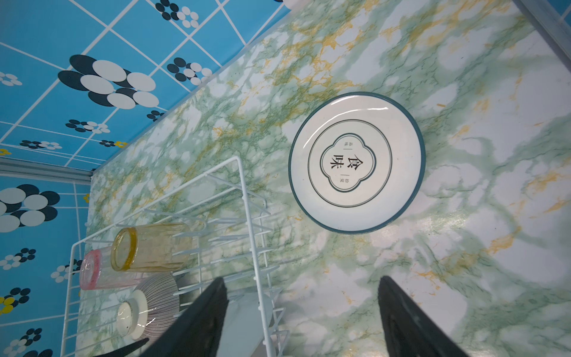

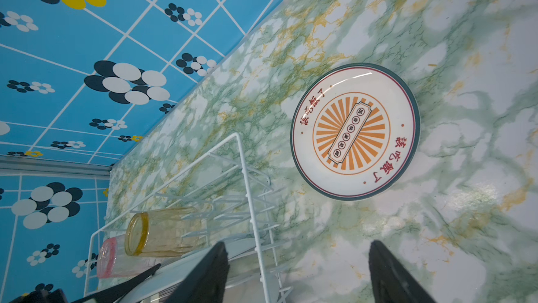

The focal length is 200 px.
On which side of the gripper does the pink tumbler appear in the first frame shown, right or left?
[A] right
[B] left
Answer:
[B]
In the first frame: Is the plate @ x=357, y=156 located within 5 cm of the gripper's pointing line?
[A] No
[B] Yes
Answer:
[A]
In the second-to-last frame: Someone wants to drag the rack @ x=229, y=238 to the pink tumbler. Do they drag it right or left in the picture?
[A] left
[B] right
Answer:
[A]
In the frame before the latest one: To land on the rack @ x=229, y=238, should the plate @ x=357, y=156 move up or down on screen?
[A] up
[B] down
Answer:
[B]
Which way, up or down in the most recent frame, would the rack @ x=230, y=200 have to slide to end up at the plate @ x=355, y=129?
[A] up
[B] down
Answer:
[A]
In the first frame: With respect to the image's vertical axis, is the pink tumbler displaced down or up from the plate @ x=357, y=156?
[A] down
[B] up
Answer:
[A]
